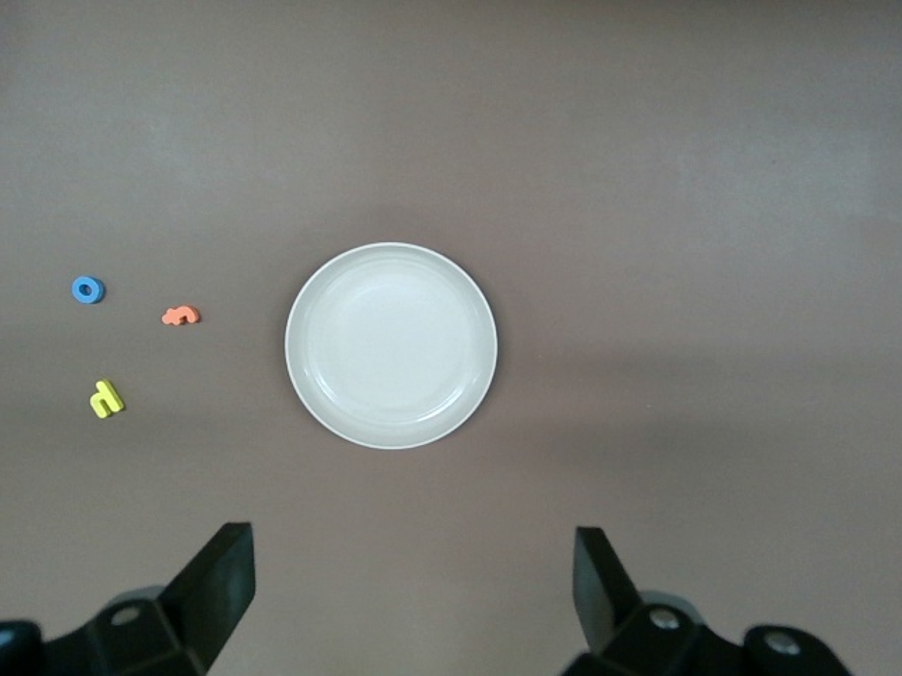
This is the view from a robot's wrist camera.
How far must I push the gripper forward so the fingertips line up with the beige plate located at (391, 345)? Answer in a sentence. Measured along the approach axis, the fingertips are short of the beige plate located at (391, 345) by 37.6 centimetres.
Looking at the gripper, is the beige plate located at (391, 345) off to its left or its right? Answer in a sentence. To grasp the beige plate located at (391, 345), the jaws have to slide left.
